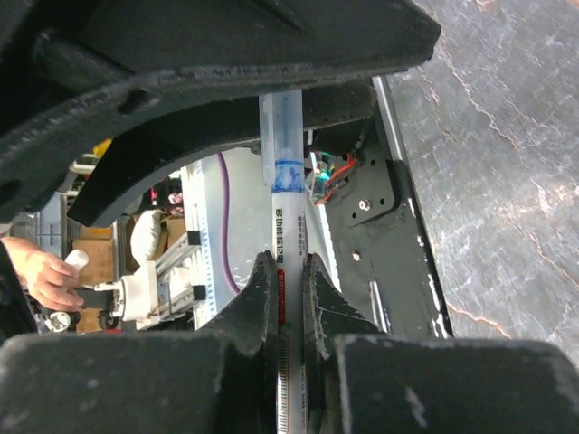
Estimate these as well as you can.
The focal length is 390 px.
Q1. Guess how far the surface at (223, 34) is from the lens. Round it.
A1. 9 centimetres

Q2. The surface at (330, 42) nearer to the lens than the surface at (563, 175)?
A2. Yes

Q3. Work out how far the surface at (243, 89) is from the camera's viewpoint. Round it.
A3. 10 centimetres

Q4. Which is the more faraway one, the surface at (477, 256) or the surface at (117, 174)?
A4. The surface at (477, 256)

Q5. So how far is the surface at (477, 256) from the surface at (330, 42)? Round it.
A5. 25 centimetres

Q6. Estimate how far from the lens the surface at (574, 107) is. Round it.
A6. 24 centimetres

